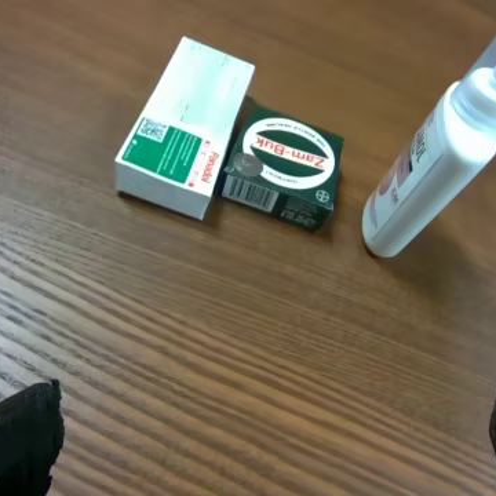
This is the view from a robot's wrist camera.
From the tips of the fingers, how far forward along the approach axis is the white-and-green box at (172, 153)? 16.3 centimeters
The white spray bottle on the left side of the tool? nope
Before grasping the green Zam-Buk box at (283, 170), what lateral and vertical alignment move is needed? right by 0.3 centimeters, then up by 0.0 centimeters
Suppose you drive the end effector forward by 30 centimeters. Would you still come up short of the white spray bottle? nope
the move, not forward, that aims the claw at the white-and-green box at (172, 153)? left by 5.5 centimeters, then up by 1.4 centimeters
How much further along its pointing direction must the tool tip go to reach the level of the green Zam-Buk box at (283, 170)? 17.8 centimeters
